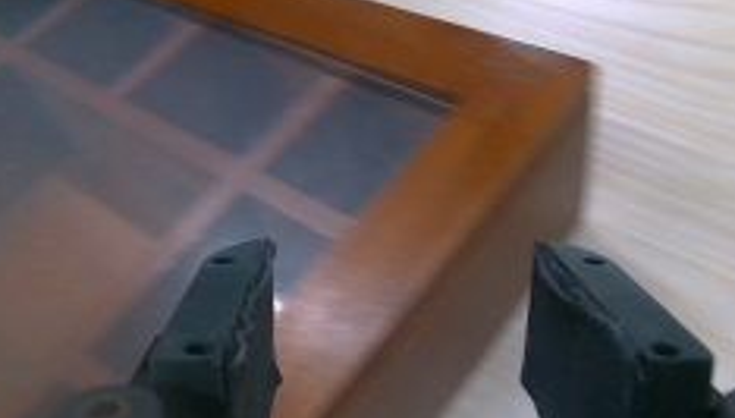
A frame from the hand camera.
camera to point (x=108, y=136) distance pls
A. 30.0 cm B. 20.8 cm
B.
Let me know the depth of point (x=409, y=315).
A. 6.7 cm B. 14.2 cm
B.
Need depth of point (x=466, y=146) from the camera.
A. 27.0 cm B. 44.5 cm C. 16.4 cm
C.
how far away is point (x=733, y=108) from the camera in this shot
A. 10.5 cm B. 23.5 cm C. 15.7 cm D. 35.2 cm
B.
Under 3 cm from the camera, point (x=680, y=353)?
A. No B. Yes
A.
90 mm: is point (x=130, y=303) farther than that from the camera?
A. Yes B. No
A.
